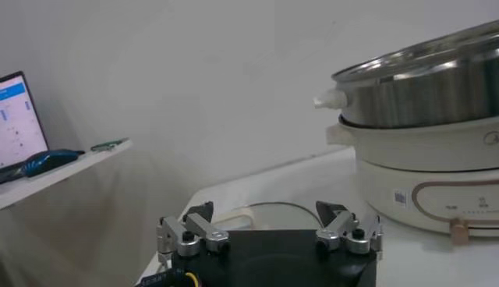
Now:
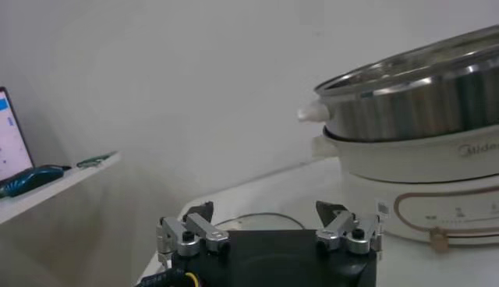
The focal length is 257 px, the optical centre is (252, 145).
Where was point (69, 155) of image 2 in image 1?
[82, 141]
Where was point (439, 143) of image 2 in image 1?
[464, 130]
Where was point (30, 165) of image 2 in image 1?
[45, 148]
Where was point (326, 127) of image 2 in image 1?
[342, 115]
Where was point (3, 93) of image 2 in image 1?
[20, 77]
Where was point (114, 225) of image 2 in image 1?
[124, 212]
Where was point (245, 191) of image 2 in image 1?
[255, 181]
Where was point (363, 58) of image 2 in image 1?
[380, 49]
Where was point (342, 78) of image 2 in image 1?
[361, 66]
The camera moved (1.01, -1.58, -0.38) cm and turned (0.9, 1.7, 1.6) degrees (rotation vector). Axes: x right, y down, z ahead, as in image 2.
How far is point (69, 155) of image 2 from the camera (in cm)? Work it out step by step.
Same point in image 1: (82, 141)
Lens distortion: small
Without the rotation = (82, 141) rotated by (-0.9, -1.7, -1.6) degrees = (71, 150)
Parallax in y = 150 − 155 = -5 px, too small to triangulate
Depth ≈ 77.0 cm
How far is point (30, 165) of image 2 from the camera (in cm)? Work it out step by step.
Same point in image 1: (45, 148)
Lens distortion: small
Without the rotation = (45, 148) rotated by (-0.9, -1.7, -1.6) degrees = (32, 158)
Parallax in y = 158 − 165 = -7 px, too small to triangulate
Depth ≈ 69.7 cm
